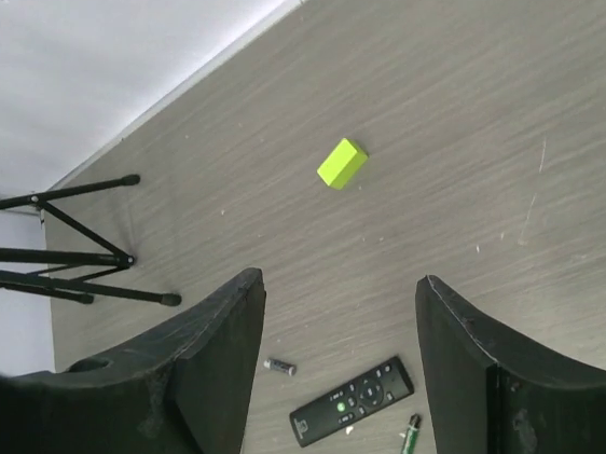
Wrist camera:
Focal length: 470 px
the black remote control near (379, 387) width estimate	4 centimetres
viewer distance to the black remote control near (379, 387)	47 centimetres
